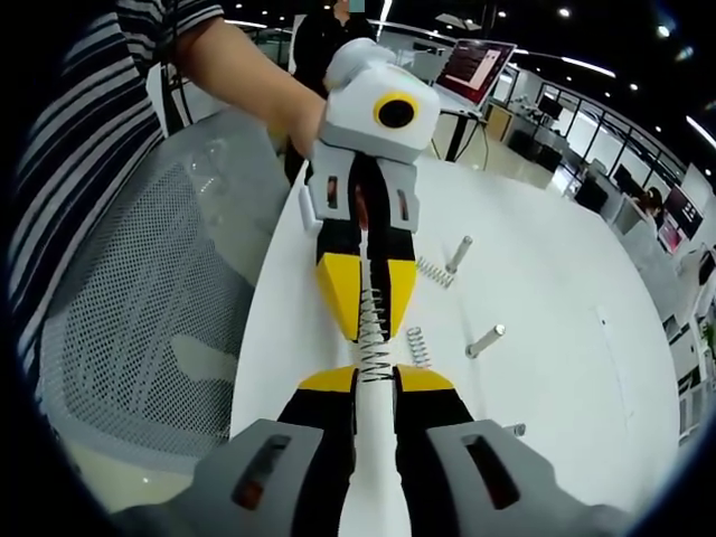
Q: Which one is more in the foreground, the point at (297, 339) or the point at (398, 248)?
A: point at (398, 248)
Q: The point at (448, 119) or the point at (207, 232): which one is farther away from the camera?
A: point at (448, 119)
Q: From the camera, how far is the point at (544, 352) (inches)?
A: 9.2
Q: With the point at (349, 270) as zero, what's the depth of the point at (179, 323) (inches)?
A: 1.3
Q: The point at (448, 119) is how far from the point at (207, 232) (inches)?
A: 183.6
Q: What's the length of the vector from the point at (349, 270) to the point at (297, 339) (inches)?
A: 4.9
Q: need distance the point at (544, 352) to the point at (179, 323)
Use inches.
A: 16.5
